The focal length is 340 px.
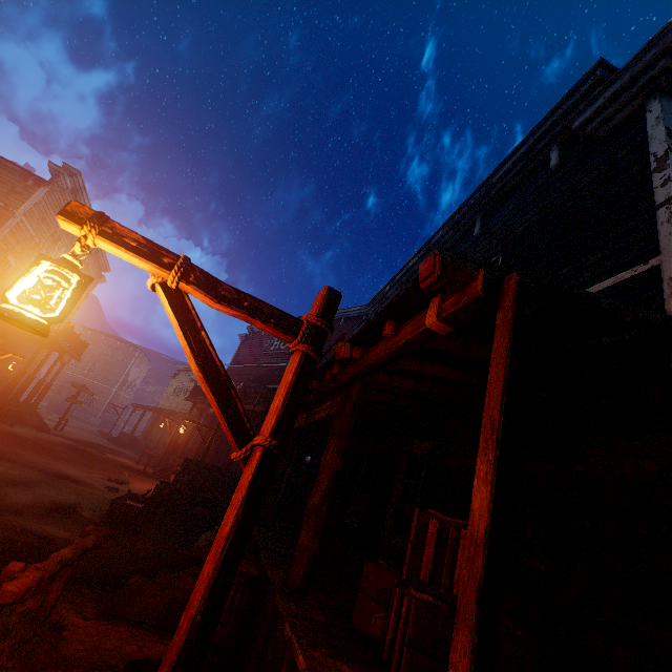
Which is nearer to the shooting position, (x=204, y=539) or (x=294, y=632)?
(x=294, y=632)

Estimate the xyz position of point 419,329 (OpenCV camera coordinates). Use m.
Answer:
(0.66, -0.05, 2.66)

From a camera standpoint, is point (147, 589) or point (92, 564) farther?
point (92, 564)

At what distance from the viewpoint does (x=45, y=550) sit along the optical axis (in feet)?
16.9

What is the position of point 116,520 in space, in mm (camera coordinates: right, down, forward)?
(-4872, 4081, 7441)

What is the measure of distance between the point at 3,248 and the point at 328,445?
20.6m

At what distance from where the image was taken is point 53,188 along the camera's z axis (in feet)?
57.2

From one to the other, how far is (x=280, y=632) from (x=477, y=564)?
2.80m

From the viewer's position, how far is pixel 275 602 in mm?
3486

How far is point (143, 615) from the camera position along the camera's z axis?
13.5 feet

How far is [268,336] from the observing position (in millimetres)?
27922

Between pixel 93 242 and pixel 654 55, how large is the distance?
6.35 m

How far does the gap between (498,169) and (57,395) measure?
54158mm

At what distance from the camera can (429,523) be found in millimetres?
3066

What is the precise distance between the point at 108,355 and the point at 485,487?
54.7 meters

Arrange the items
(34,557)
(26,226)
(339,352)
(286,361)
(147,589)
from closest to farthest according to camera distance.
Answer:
(339,352), (147,589), (34,557), (26,226), (286,361)

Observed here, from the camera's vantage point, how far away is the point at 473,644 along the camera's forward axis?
4.44ft

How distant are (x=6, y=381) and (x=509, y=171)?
31303 mm

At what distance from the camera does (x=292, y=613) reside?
3219 mm

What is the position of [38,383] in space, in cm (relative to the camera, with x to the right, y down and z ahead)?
(-1860, 299, 2100)

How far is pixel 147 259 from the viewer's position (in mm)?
1922

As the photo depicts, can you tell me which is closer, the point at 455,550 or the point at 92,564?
the point at 455,550

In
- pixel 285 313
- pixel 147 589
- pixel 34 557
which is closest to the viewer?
pixel 285 313
